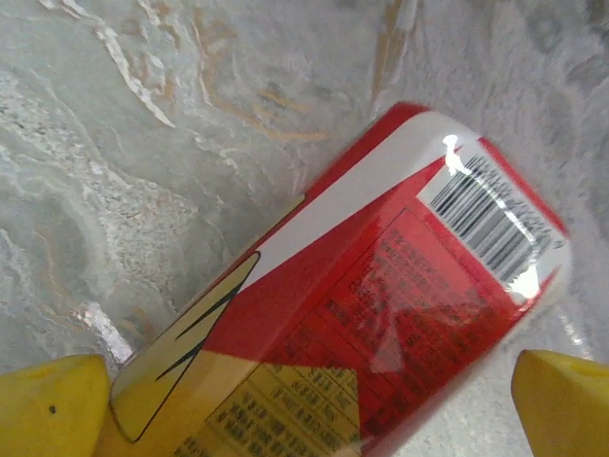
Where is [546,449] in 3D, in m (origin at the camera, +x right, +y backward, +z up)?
(0.049, -0.082, -0.045)

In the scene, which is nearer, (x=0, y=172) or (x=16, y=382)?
(x=16, y=382)

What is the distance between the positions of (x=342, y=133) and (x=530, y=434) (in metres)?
0.108

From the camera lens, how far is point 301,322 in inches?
3.32

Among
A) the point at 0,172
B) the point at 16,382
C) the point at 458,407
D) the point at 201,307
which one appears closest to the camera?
the point at 16,382

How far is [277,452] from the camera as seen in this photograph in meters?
0.083

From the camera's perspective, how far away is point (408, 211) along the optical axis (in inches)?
3.36

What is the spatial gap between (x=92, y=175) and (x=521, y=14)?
17.5cm

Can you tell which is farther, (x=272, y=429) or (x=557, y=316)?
(x=557, y=316)

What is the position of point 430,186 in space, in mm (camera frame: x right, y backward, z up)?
(27, -86, 9)

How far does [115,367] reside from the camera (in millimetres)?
143

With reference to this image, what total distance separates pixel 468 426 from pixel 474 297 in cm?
10.0

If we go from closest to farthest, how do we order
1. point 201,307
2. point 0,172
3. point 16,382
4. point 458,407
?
point 16,382 < point 201,307 < point 0,172 < point 458,407

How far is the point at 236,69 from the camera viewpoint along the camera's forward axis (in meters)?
0.146

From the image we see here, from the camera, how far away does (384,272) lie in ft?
0.279

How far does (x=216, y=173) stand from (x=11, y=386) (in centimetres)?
9.0

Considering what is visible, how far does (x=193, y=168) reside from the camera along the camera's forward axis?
5.70 inches

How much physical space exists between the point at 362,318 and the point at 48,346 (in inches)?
4.65

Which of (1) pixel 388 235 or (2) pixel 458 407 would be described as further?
(2) pixel 458 407

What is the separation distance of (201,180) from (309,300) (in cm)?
7.8

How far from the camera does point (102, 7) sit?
0.459ft

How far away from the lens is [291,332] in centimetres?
8.4

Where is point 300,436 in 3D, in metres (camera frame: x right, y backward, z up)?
(-0.001, -0.084, -0.043)
